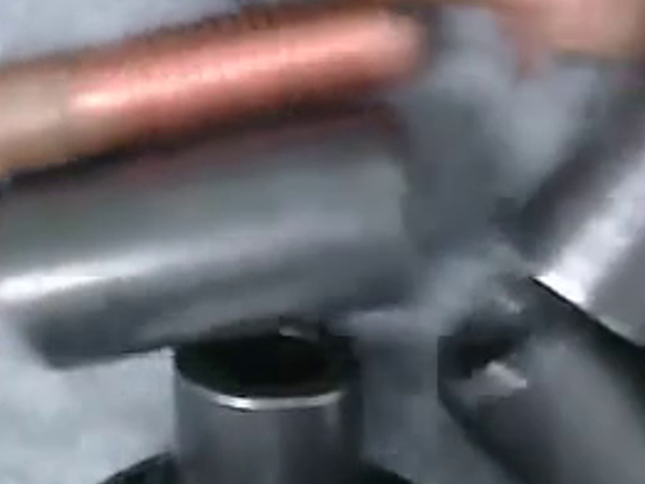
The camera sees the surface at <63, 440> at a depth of 11.6 cm.
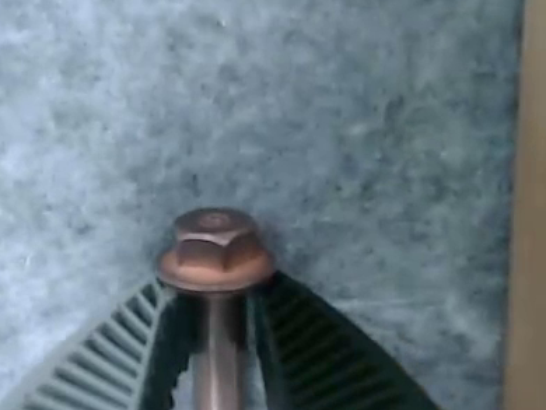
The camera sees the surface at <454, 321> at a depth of 12.7 cm.
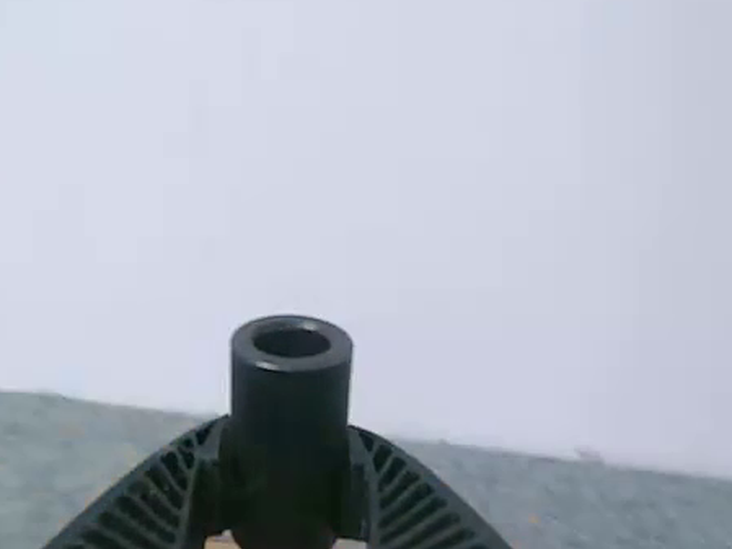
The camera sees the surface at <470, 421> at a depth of 37.7 cm.
